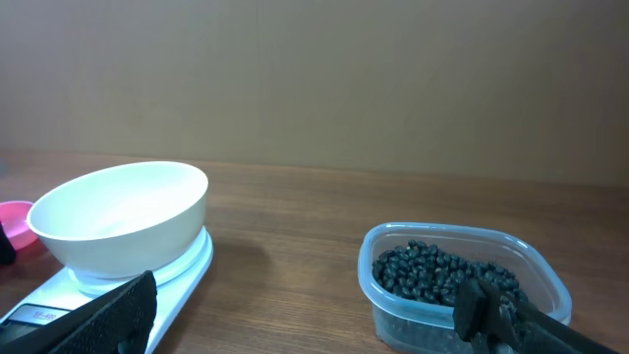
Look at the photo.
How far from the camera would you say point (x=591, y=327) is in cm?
Roughly 29.6 cm
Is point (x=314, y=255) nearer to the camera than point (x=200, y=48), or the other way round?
Point (x=314, y=255)
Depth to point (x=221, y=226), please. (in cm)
Roughly 45.5 cm
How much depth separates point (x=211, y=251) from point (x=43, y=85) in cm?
Roughly 31.0 cm
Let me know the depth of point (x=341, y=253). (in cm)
Roughly 40.0 cm
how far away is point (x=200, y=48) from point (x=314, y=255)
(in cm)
Roughly 44.2 cm
